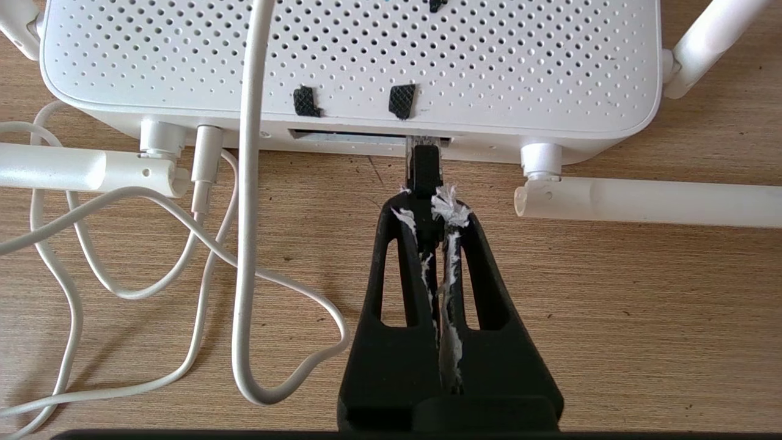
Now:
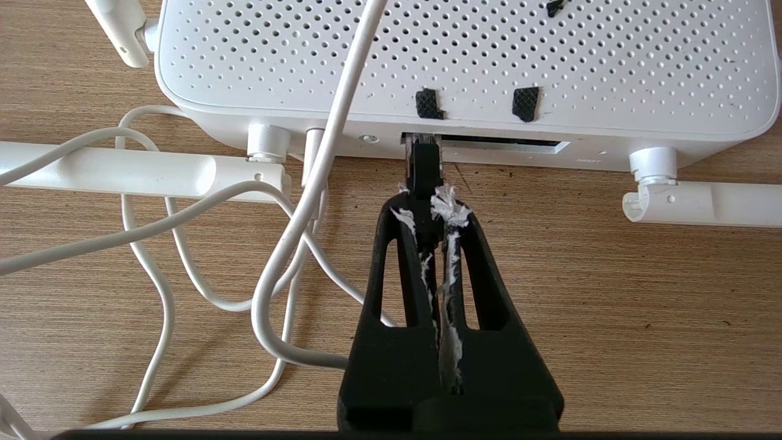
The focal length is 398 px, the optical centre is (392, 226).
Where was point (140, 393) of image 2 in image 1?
[60, 376]
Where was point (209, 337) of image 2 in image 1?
[129, 322]
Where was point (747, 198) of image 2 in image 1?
[638, 194]
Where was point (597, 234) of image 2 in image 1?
[505, 227]
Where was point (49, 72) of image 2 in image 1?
out of view
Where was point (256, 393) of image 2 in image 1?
[172, 376]
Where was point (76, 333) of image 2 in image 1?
[3, 319]
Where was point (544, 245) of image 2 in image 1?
hidden
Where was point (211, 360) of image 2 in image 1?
[131, 344]
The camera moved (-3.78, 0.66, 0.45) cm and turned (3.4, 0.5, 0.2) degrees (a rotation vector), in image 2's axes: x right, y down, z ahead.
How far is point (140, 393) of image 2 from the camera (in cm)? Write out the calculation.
In image 1: (60, 376)
Lens distortion: small
With the camera's turn undone = (60, 376) rotated by (-3.4, -0.5, -0.2) degrees = (46, 406)
Parallax in x = 46 − 140 = -94 px
Pixels from centre = 46 − 392 = -346 px
Depth = (focal length × move right − pixels from centre × move ahead) / parallax = (398 × (-3.78) − (-346) × 0.45) / (-94) = (-1504.44 − (-155.7)) / (-94) = -1348.74 / (-94) = 14.3 cm
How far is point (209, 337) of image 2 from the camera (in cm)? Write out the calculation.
In image 1: (129, 322)
Lens distortion: small
With the camera's turn undone = (129, 322) rotated by (-3.4, -0.5, -0.2) degrees = (120, 349)
Parallax in x = 120 − 209 = -89 px
Pixels from centre = 120 − 392 = -272 px
Depth = (focal length × move right − pixels from centre × move ahead) / parallax = (398 × (-3.78) − (-272) × 0.45) / (-89) = (-1504.44 − (-122.4)) / (-89) = -1382.04 / (-89) = 15.5 cm
